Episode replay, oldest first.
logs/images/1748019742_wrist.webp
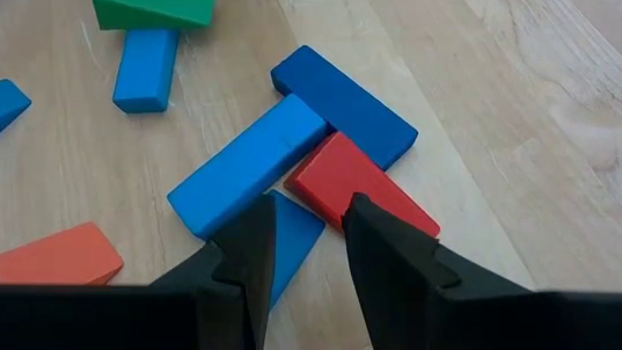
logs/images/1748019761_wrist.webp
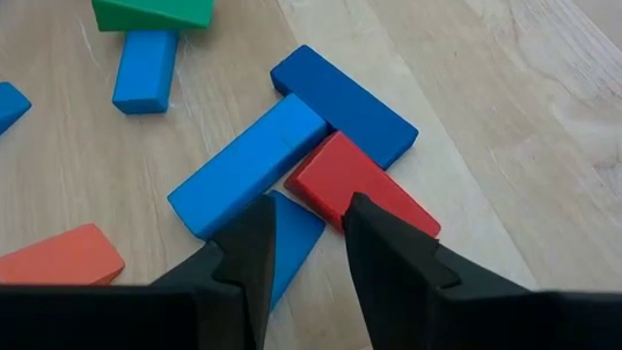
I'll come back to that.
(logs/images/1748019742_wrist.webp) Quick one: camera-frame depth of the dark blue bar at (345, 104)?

6.7 in

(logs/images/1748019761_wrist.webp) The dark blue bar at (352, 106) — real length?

2.8 in

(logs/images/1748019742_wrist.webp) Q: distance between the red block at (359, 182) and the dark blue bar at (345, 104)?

1.5 in

